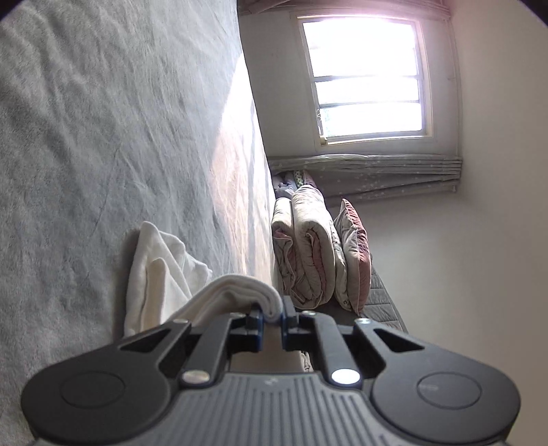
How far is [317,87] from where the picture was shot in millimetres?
2230

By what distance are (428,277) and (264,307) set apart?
6.264 feet

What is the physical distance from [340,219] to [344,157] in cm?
100.5

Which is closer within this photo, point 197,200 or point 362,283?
point 197,200

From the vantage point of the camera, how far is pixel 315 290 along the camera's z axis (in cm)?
127.1

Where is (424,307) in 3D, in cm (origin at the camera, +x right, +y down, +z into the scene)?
(100.2, 43.4, 141.0)

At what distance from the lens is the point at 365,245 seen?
1352 mm

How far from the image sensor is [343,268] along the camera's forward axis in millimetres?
1226

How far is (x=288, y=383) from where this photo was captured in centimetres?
6.1

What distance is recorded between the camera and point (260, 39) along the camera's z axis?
1821mm

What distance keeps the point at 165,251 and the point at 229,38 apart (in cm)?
96.4

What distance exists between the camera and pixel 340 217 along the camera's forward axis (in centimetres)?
158.6

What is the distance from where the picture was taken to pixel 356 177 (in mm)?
2496

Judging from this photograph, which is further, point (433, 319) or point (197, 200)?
point (433, 319)

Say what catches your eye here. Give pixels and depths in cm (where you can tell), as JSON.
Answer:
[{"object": "pillow", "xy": [356, 254], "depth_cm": 121.2}, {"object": "grey bed cover", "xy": [102, 137], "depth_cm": 14.2}, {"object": "cream-white garment", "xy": [160, 274], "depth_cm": 17.3}, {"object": "bright window", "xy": [366, 75]}]

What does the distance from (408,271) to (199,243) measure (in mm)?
1807

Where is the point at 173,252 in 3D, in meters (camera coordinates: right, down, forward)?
(-0.088, 0.010, 0.222)

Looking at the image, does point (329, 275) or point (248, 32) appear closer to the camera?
point (329, 275)
